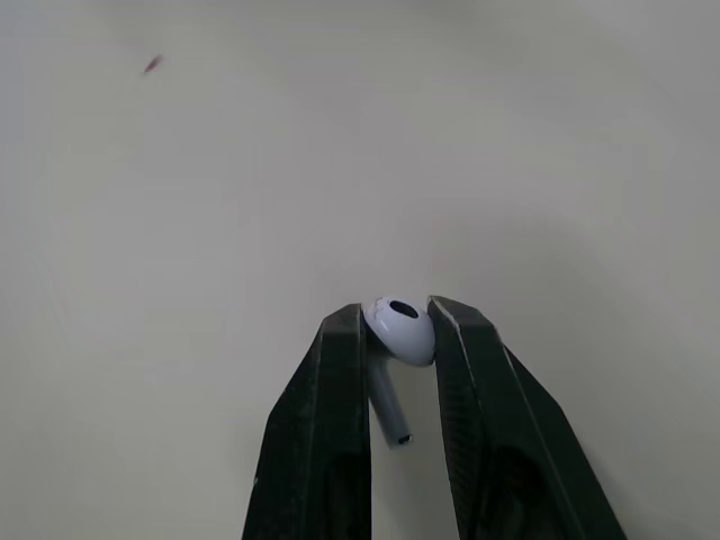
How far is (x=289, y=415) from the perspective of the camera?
66 millimetres

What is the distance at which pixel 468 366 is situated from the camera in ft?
0.23

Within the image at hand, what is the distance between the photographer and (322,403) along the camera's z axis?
66 millimetres

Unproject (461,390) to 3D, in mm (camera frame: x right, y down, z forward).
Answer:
(17, 20, 72)

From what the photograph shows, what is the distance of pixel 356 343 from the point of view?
0.249 feet

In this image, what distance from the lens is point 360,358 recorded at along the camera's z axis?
7.3 centimetres

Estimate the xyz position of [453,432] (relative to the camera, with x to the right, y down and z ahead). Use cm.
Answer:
(1.6, 2.7, 7.4)

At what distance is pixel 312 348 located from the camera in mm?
77

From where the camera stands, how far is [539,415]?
0.06 meters

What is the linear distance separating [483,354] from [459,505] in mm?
25

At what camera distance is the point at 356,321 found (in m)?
0.08

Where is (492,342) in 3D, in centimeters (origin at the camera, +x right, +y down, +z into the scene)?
(2.3, 1.2, 7.4)

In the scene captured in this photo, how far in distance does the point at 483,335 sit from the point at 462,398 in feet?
0.04

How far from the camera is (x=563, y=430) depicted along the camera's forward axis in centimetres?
6.3
